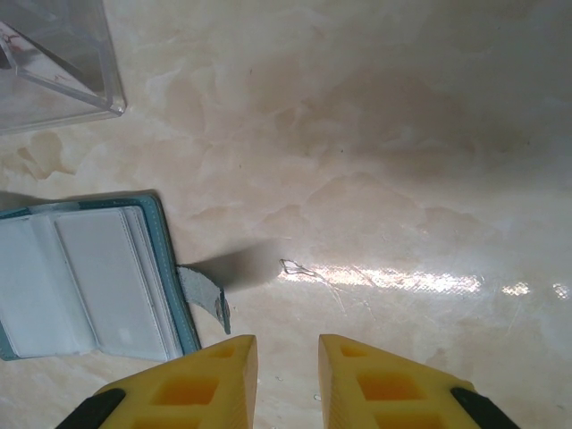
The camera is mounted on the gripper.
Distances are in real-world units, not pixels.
spatial distance the point at x=346, y=203 to the point at x=158, y=175: 96 mm
range to the point at x=22, y=236: 213 mm
camera-nearest of the point at x=164, y=391 and the point at x=346, y=203: the point at x=164, y=391
the point at x=158, y=175/the point at x=508, y=284 farther from lens: the point at x=158, y=175
depth reading for the point at x=469, y=236: 133 mm
